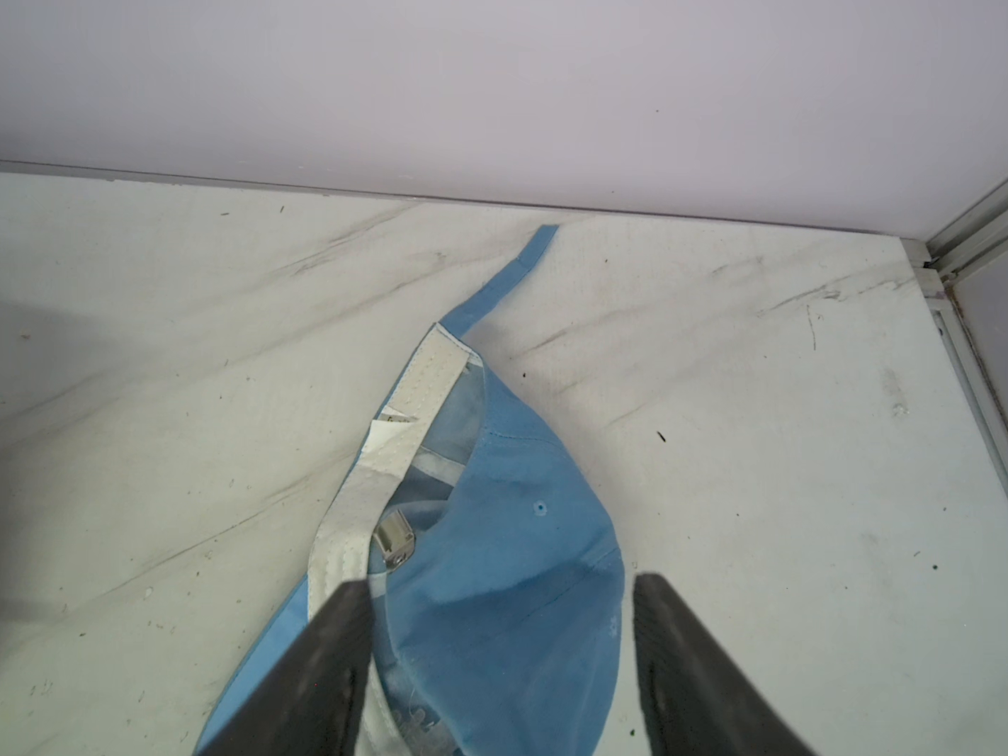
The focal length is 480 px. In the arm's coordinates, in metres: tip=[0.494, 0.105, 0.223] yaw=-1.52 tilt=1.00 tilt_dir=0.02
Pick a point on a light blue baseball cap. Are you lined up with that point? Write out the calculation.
Light blue baseball cap: at (512, 578)
Where the gripper would land, going straight down: (480, 623)
Gap right in the picture ~ 0.014 m
Gap up in the picture ~ 0.016 m
Picture right, in the arm's axes = (cos(yaw), sin(yaw)) = (cos(-1.52), sin(-1.52)) = (0.051, -0.999)
Picture up, in the arm's axes = (-sin(yaw), cos(yaw)) = (0.999, 0.051)
Move = gap right * picture right + gap up * picture up = 0.014 * (0.051, -0.999) + 0.016 * (0.999, 0.051) = (0.017, -0.013) m
Goal = tip + move = (0.494, 0.105) + (0.017, -0.013) = (0.511, 0.092) m
Distance to move = sqrt(0.017**2 + (-0.013)**2) = 0.021 m
Lined up (within 0.02 m)? 0.021 >= 0.02, so no
